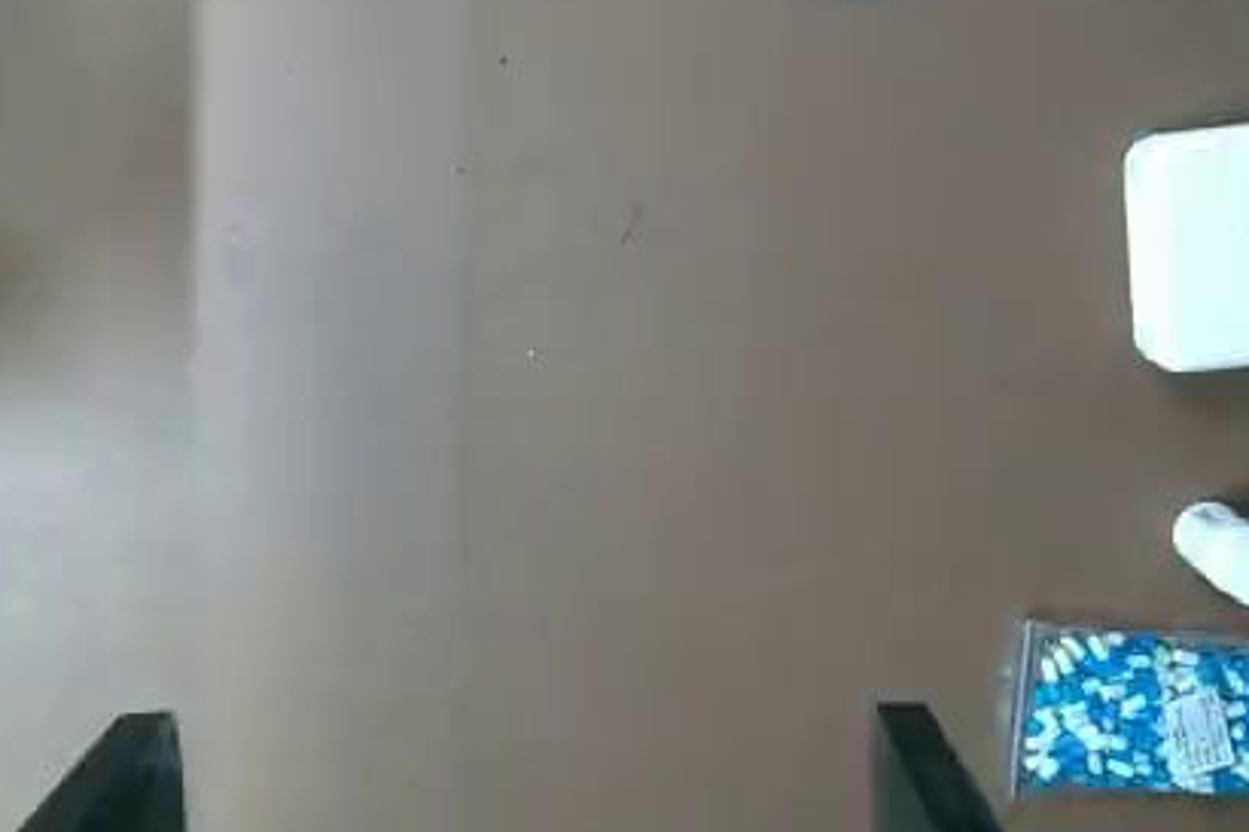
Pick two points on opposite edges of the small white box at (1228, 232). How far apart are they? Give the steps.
Actual size ≈ 10.7 cm
Endpoints: (1222, 128), (1237, 368)
Apparent size = √((1237 - 1222)² + (368 - 128)²) = 240 px
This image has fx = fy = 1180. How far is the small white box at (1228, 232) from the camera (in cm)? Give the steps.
Distance = focal length · actual size / apparent size = 1180 · 10.7 / 240 = 52.6 cm
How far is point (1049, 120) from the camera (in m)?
0.547
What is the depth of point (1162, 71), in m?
0.541
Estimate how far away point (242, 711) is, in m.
0.610
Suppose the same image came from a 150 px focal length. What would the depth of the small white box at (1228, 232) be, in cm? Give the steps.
Distance = focal length · actual size / apparent size = 150 · 10.7 / 240 = 6.7 cm
